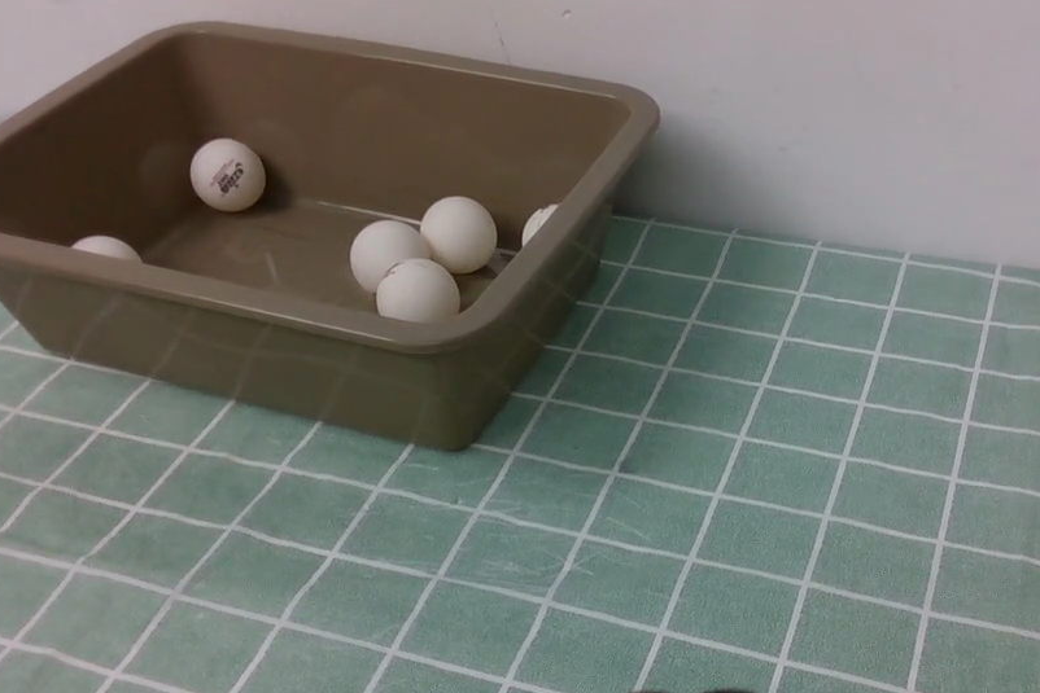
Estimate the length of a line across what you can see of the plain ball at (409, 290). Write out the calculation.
True span ~ 3.9 cm
Opposite edges: (376, 290), (458, 290)
Span in pixels = 458 - 376 = 82 px
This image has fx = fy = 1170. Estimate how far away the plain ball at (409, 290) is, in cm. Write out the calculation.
Depth = focal length * true span / span in pixels = 1170 * 3.9 / 82 = 55.6 cm
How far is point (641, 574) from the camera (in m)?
0.48
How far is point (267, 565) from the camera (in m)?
0.49
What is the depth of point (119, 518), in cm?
51.3
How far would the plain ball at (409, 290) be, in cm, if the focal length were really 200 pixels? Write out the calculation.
Depth = focal length * true span / span in pixels = 200 * 3.9 / 82 = 9.5 cm
